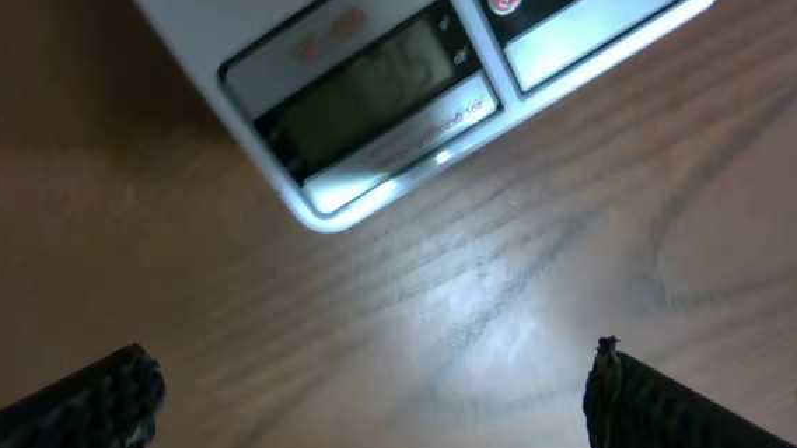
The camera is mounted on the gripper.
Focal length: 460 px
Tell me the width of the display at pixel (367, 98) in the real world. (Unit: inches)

approx. 0.8 in

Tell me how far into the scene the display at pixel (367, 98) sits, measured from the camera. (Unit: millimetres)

approx. 134 mm

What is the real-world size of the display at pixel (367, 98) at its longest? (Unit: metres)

approx. 0.052 m

